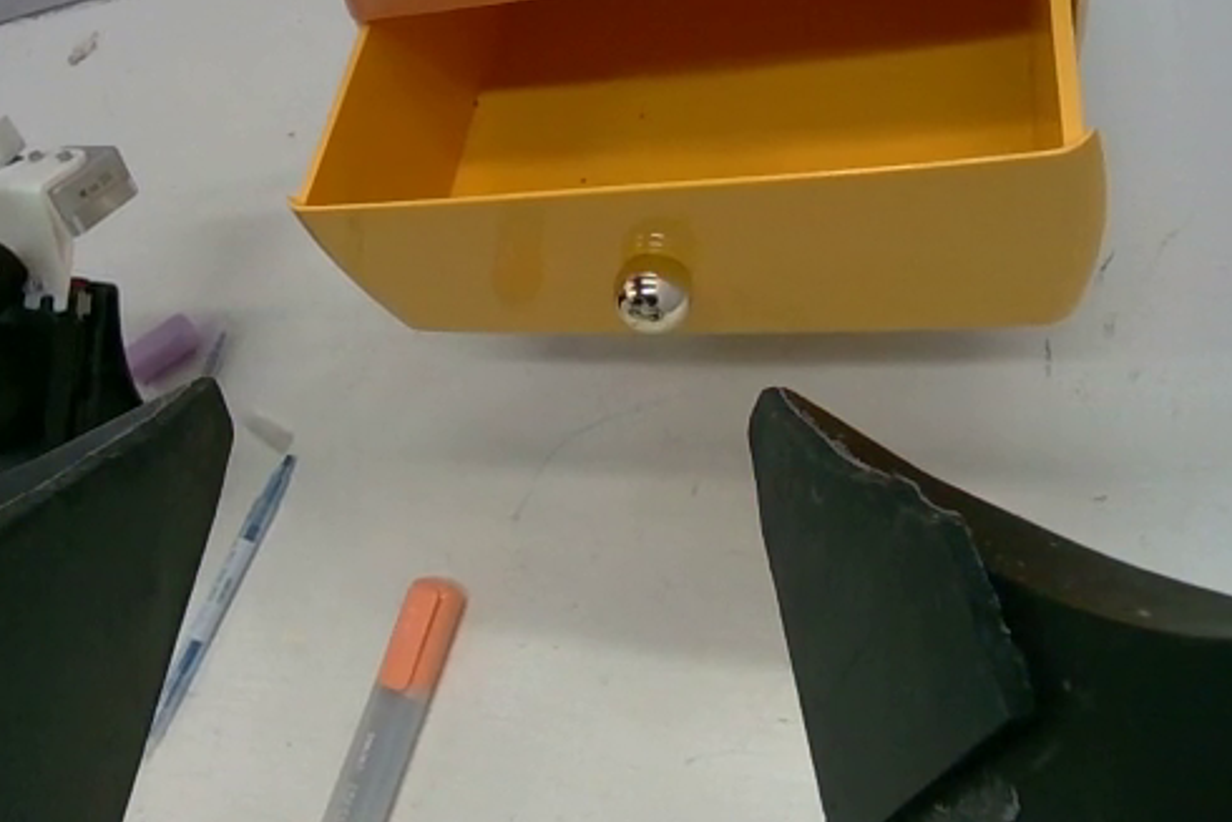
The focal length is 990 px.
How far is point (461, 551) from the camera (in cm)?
42.0
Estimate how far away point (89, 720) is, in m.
0.105
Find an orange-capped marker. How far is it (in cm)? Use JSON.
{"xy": [431, 614], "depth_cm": 39.4}
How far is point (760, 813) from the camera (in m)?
0.329
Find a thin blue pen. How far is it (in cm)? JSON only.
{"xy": [267, 501], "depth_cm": 47.1}
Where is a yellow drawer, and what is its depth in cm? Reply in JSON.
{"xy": [838, 142], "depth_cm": 32.9}
